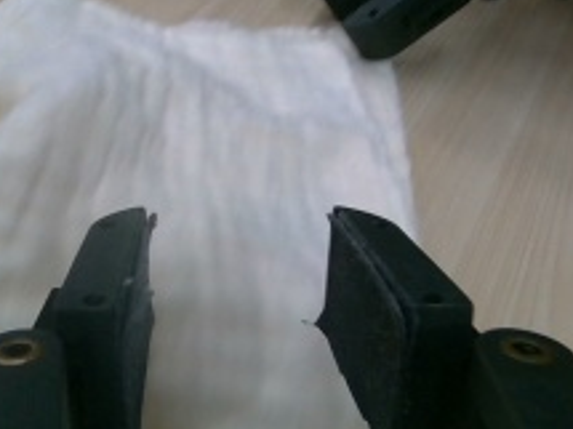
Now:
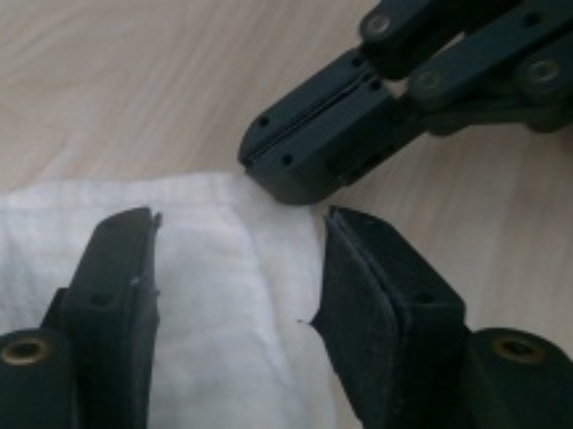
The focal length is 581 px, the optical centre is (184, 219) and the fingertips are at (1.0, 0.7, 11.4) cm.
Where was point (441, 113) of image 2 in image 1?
out of view
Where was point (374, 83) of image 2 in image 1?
out of view
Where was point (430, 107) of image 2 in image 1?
out of view
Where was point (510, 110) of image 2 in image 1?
out of view
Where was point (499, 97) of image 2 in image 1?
out of view
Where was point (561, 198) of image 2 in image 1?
out of view
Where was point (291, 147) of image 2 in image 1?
[376, 4]
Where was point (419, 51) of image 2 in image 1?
out of view
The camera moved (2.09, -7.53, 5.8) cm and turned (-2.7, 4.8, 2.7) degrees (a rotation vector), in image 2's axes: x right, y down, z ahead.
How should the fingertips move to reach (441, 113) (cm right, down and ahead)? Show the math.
Match in image 1: out of view, so can't triangulate
Depth by eye: about 13.2 cm
Right of the camera = (x - centre x) * depth / focal length = (441 - 184) * 13.2 / 581 = 5.8 cm
Down from the camera = (y - centre y) * depth / focal length = (113 - 219) * 13.2 / 581 = -2.4 cm
From the fingertips = (right, down, depth) - fingertips = (5.8, -2.4, 13.2) - (1.0, 0.7, 11.4) = (4.8, -3.1, 1.8) cm
Between the fingers? no
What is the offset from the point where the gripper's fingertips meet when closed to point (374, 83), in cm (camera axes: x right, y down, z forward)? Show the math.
Match in image 1: out of view, so can't triangulate
Depth by eye: about 13.8 cm
Right of the camera = (x - centre x) * depth / focal length = (374 - 184) * 13.8 / 581 = 4.5 cm
Down from the camera = (y - centre y) * depth / focal length = (83 - 219) * 13.8 / 581 = -3.2 cm
From the fingertips = (right, down, depth) - fingertips = (4.5, -3.2, 13.8) - (1.0, 0.7, 11.4) = (3.5, -3.9, 2.4) cm
Between the fingers? no
